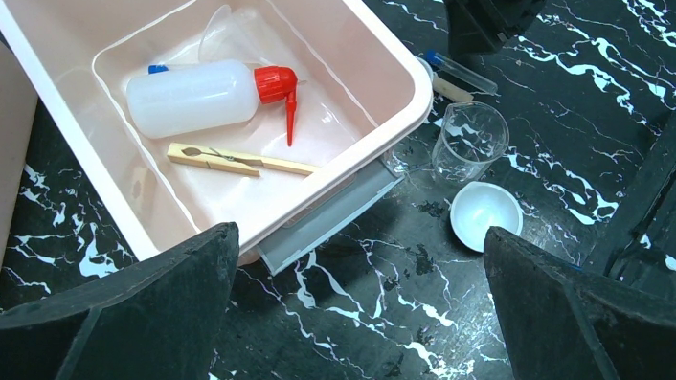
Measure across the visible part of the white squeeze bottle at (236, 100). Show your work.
Physical span: about 15.0 cm
Opposite edges: (126, 95), (296, 104)
Apparent span = sqrt((296 - 126)^2 + (104 - 95)^2) = 170 px
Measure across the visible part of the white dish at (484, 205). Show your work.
Physical span: about 6.4 cm
Opposite edges: (453, 229), (515, 198)
Apparent span = sqrt((515 - 453)^2 + (229 - 198)^2) = 69 px
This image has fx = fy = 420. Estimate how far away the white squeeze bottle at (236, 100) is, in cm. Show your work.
Depth = focal length * physical span / apparent span = 420 * 15.0 / 170 = 37.1 cm
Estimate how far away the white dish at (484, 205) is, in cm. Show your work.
Depth = focal length * physical span / apparent span = 420 * 6.4 / 69 = 39.0 cm
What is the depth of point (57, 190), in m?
0.393
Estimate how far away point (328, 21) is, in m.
0.334
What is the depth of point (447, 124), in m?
0.420
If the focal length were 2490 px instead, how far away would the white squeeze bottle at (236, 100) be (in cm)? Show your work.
Depth = focal length * physical span / apparent span = 2490 * 15.0 / 170 = 219.7 cm
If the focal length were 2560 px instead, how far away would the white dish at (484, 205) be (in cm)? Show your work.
Depth = focal length * physical span / apparent span = 2560 * 6.4 / 69 = 237.4 cm
